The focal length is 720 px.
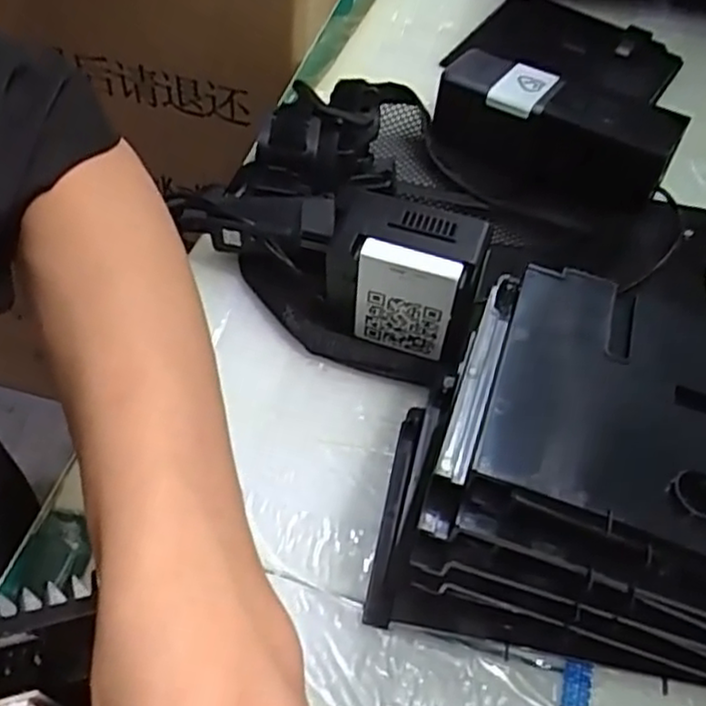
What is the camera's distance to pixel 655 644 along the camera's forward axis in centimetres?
27.6

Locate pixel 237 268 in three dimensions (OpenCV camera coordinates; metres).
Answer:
(-0.070, -0.051, 0.437)

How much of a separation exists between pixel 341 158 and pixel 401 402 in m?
0.15

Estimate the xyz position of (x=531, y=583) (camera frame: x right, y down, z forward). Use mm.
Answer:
(68, 88, 274)

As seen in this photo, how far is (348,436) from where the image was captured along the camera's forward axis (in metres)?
0.38

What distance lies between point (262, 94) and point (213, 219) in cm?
23.1

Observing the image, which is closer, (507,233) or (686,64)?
(507,233)

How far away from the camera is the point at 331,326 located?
41.6cm

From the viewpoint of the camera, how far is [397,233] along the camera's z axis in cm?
36.3

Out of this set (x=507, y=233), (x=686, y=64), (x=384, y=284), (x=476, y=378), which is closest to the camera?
(x=476, y=378)

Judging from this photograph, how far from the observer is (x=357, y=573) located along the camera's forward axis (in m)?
0.34

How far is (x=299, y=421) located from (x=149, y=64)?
1.279 ft

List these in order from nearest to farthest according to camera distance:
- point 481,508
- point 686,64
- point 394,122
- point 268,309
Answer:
point 481,508, point 268,309, point 394,122, point 686,64

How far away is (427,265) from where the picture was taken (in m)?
0.35

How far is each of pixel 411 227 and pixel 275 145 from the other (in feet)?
0.34

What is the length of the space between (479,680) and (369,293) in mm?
190

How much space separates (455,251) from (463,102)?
0.559ft

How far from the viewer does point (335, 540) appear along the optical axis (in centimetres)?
34.5

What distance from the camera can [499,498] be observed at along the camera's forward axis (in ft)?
0.86

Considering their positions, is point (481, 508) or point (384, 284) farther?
point (384, 284)

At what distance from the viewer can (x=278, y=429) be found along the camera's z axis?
0.38 meters

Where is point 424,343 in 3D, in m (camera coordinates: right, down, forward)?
(0.039, -0.005, 0.394)

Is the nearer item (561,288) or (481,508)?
(481,508)
